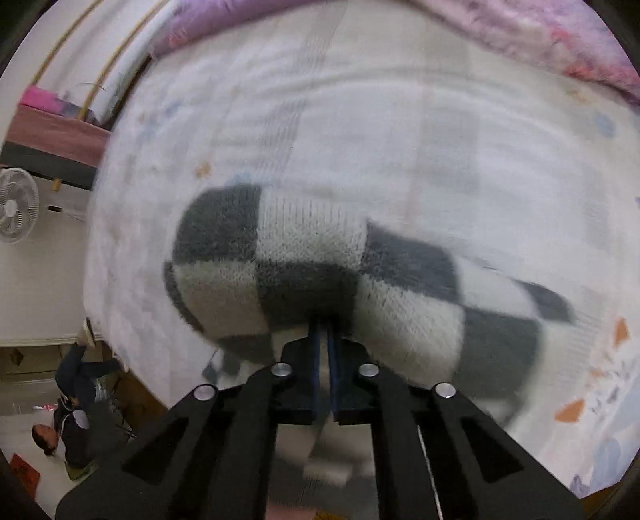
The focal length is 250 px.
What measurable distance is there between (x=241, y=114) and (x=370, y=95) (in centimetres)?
19.4

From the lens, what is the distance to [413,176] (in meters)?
0.208

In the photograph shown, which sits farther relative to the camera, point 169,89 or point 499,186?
point 169,89

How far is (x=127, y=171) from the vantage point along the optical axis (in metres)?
0.401

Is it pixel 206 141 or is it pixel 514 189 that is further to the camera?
pixel 206 141

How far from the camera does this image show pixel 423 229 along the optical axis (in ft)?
0.665

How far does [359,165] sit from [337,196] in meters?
0.039

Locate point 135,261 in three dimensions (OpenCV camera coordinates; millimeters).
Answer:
(-325, 1, 345)

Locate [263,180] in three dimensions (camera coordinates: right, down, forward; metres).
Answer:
(-0.067, -0.095, 0.276)

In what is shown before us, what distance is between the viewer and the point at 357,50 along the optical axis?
0.882 ft

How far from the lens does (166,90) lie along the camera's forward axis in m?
0.417

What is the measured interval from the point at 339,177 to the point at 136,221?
1.238 ft

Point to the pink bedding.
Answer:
(519, 35)

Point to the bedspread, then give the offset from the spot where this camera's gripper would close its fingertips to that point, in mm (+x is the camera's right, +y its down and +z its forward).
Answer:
(400, 120), offset (83, -184, 90)

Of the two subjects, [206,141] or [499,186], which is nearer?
[499,186]

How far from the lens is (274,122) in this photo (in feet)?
0.942

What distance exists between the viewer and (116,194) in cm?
40.4

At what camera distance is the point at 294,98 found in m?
0.284

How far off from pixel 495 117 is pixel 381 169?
157 millimetres
